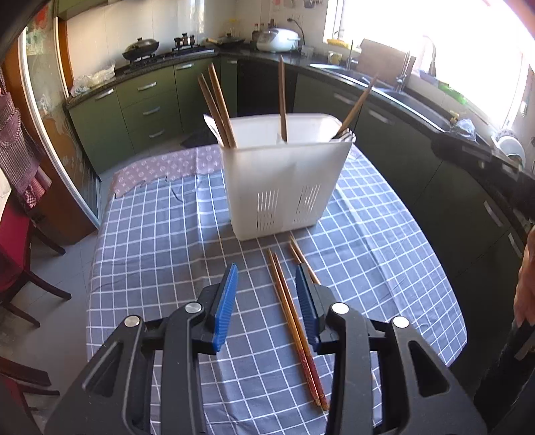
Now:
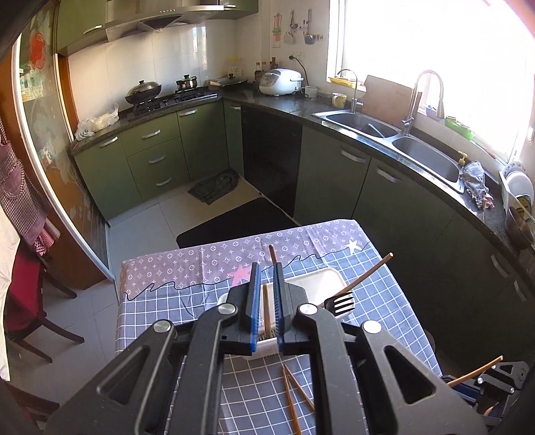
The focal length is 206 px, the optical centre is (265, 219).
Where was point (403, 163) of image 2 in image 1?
[396, 107]
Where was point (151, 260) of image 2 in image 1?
[144, 163]
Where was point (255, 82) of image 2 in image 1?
[252, 41]
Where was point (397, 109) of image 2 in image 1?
[390, 69]
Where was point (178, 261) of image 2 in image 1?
[172, 160]
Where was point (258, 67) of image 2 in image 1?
[256, 28]
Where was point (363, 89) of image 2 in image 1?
[359, 51]
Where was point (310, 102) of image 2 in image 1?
[306, 60]
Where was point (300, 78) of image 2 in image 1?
[297, 37]
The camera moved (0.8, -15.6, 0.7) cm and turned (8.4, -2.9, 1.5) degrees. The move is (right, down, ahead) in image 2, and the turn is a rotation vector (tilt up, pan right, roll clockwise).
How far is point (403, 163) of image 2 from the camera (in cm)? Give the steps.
Match in image 1: (396, 107)
Lens distortion: too large to triangulate
Depth by eye: about 60.9 cm
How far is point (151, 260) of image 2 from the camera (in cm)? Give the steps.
Match in image 1: (144, 163)
Lens distortion: too large to triangulate
Depth by eye: about 42.3 cm
